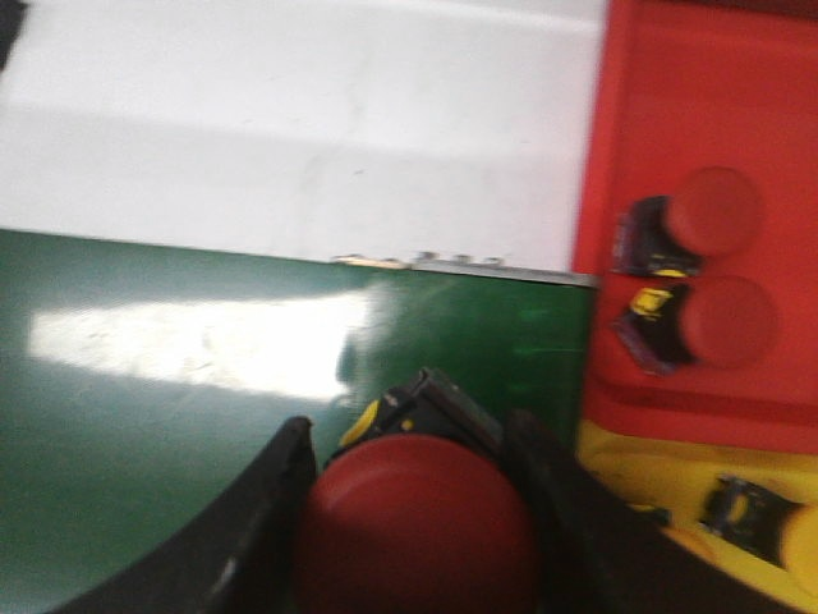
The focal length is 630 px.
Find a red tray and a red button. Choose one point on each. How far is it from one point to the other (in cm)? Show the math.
Red tray: at (690, 77), depth ≈ 33.9 cm
Red button: at (416, 525), depth ≈ 8.5 cm
Gap across the image ≈ 21.0 cm
Depth gap = 33.9 − 8.5 = 25.4 cm
Straight-line distance = √(gap across the image² + depth gap²) = √(21.0² + 25.4²) = 33.0 cm
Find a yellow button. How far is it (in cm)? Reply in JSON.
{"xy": [754, 518], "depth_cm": 27.4}
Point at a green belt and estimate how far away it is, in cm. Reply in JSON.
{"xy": [155, 409], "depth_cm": 24.3}
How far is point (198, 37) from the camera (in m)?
0.343
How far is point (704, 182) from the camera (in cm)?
25.3
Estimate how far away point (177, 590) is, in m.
0.065
